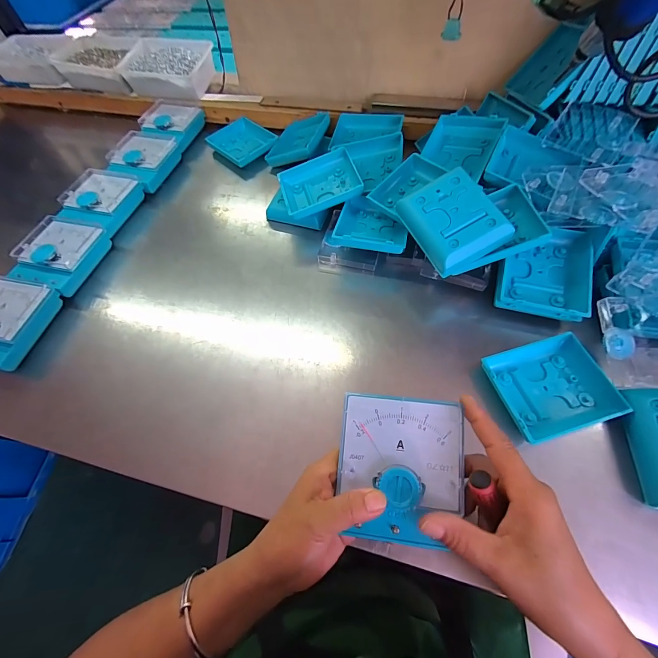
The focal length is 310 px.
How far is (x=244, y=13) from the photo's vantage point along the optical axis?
534 mm

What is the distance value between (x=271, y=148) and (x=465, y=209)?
1.280 feet

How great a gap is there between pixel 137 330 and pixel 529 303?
1.626 ft

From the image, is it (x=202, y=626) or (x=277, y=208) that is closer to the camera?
(x=202, y=626)

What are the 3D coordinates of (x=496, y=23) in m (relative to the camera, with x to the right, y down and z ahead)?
(0.256, -0.466, 0.475)

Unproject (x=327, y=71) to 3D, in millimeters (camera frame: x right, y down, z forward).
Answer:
(-3, -473, 572)

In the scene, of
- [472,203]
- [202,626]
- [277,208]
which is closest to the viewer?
[202,626]

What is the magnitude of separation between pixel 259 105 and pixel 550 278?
59.2 centimetres

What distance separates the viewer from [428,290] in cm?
43.8

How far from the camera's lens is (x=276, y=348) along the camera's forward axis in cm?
39.1

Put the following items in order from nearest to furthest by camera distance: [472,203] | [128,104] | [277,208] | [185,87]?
1. [472,203]
2. [277,208]
3. [185,87]
4. [128,104]

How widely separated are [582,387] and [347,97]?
61.4cm

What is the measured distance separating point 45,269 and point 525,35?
0.784 m

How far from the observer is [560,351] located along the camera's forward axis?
357mm

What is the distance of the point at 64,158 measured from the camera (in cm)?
92.9

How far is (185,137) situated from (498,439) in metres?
0.709

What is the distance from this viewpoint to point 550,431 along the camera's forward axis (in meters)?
0.322

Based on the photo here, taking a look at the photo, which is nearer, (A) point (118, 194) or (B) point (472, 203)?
(B) point (472, 203)

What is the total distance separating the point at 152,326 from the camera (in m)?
0.422

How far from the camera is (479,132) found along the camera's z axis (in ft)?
1.472

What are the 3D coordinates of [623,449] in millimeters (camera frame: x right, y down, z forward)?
(296, 121, 312)

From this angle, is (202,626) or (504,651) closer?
(202,626)

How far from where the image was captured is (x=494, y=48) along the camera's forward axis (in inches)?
19.43
